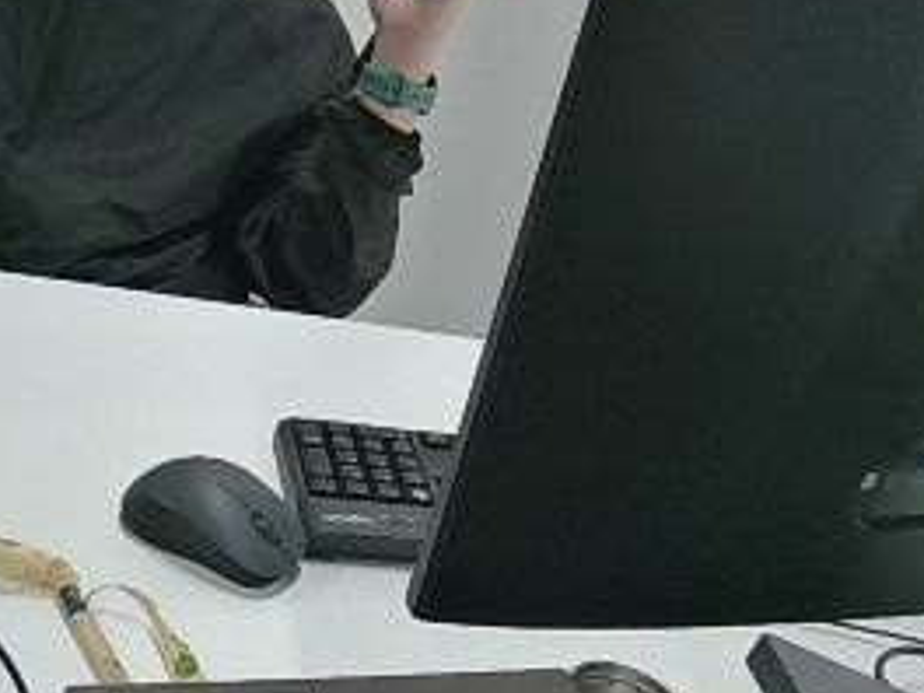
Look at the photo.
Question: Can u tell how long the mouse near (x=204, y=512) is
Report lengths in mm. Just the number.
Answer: 98

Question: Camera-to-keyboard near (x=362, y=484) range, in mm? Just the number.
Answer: 945

